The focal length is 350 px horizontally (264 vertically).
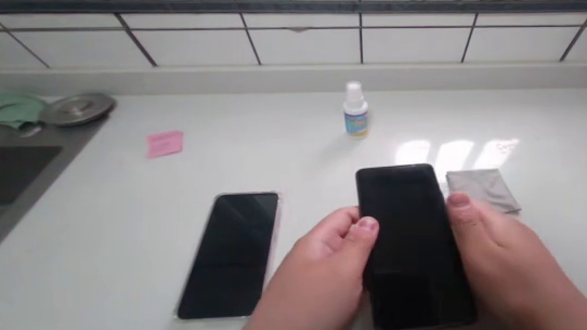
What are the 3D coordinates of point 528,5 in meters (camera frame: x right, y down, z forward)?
(0.283, -0.257, 0.332)

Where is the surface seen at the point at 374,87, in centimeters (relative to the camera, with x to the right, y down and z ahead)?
(11.7, -14.9, 47.8)

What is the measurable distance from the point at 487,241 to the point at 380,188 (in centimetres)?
10.6

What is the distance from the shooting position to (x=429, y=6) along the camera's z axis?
358 mm

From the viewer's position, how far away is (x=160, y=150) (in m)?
0.50

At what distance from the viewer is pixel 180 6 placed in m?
0.42

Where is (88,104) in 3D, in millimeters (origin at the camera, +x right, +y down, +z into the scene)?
(-283, -122, 567)

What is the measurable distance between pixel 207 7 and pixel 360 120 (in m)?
0.26

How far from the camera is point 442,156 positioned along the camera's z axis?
1.340 ft

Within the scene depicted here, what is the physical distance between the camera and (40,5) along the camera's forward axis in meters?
0.46

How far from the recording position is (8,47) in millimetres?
529

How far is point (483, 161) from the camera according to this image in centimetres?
39.4

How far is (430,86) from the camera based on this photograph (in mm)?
461

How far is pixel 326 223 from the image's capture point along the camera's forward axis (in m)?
0.31
